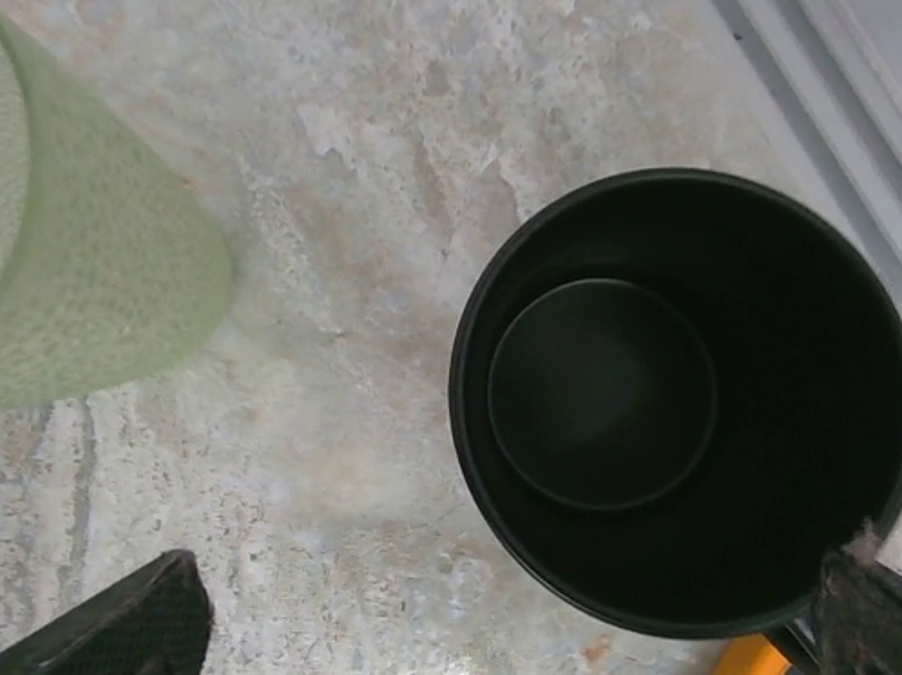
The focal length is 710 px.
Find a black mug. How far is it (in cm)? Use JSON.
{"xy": [687, 400], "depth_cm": 21.1}
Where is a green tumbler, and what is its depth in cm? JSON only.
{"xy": [35, 237], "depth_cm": 10.4}
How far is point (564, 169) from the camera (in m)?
0.221
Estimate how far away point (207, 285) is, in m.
0.189
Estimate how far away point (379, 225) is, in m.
0.219
